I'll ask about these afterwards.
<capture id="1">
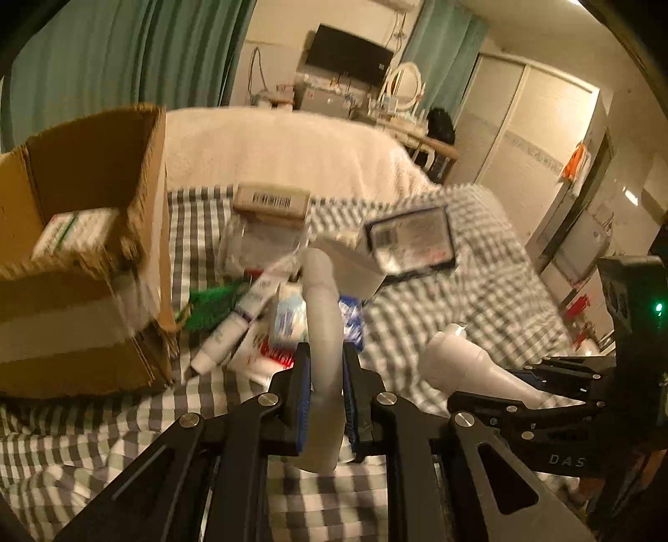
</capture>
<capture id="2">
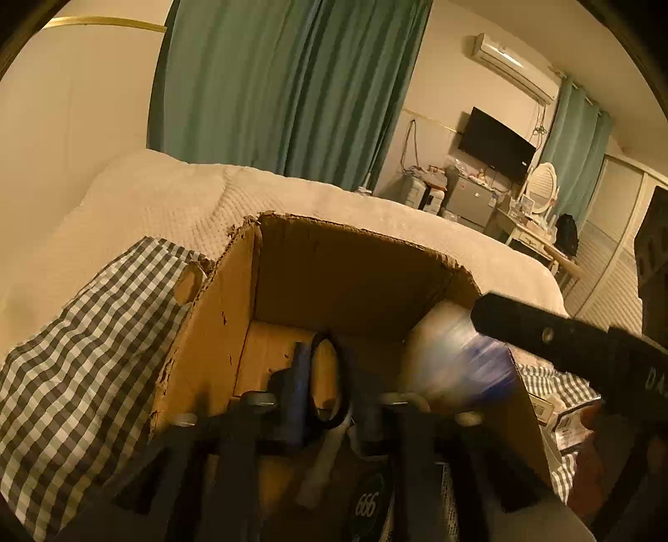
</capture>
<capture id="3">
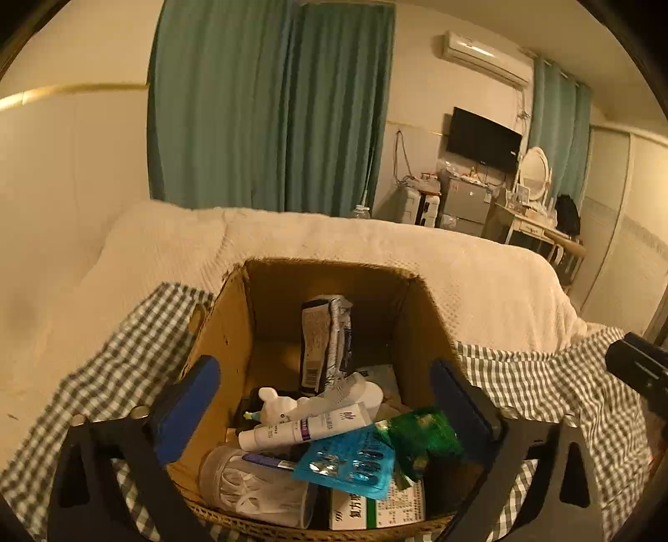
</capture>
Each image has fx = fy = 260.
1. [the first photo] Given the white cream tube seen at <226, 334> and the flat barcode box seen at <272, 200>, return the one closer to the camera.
the white cream tube
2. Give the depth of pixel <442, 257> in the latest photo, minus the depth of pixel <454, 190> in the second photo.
-107.1 centimetres
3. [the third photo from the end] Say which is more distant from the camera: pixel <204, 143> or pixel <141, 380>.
pixel <204, 143>
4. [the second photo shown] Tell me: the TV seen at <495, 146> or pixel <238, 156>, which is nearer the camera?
pixel <238, 156>
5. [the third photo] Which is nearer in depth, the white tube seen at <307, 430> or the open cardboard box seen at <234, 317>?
the white tube
